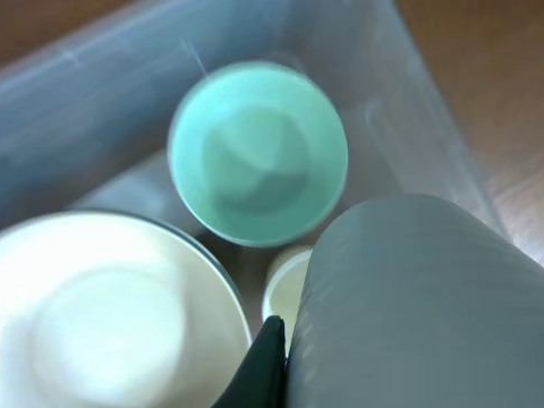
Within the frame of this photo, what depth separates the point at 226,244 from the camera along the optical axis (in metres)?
0.32

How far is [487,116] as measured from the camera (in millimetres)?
340

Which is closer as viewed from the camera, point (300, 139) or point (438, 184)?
point (300, 139)

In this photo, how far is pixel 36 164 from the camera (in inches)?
11.81

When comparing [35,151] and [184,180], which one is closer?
[184,180]

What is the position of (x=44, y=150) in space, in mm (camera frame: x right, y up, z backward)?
(-177, 42, -299)

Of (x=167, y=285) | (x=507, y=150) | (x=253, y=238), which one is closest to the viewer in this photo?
(x=253, y=238)

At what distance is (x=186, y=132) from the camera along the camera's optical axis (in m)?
0.26

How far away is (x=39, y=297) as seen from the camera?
275 millimetres

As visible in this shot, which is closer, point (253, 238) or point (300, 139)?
point (253, 238)

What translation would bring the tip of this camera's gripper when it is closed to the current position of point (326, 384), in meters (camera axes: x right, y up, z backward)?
(0.003, 0.004, 0.035)

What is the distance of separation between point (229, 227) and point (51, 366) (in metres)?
0.17

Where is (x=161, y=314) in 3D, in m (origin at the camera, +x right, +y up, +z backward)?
(-0.085, -0.085, -0.289)

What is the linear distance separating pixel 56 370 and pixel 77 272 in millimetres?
76

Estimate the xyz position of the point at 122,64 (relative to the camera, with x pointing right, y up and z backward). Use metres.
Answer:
(-0.120, 0.113, -0.304)

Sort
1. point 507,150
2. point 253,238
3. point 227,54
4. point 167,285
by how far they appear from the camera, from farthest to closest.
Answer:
1. point 507,150
2. point 227,54
3. point 167,285
4. point 253,238

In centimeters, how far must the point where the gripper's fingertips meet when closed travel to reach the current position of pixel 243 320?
15.6

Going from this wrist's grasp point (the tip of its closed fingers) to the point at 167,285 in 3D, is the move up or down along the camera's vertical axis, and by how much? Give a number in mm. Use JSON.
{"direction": "down", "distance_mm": 28}

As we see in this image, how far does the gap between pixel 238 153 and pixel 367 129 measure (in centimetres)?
12.1

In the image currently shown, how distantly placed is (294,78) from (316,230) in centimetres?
13.4

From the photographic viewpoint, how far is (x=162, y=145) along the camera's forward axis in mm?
309

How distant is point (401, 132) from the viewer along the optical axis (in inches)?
13.05

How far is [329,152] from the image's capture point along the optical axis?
0.28 metres

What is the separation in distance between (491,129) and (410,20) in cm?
12.9

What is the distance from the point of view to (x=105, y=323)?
28.5 cm

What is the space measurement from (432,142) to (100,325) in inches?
12.63

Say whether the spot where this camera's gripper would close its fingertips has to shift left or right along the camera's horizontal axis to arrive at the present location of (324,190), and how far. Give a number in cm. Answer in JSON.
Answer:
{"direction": "right", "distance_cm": 3.4}
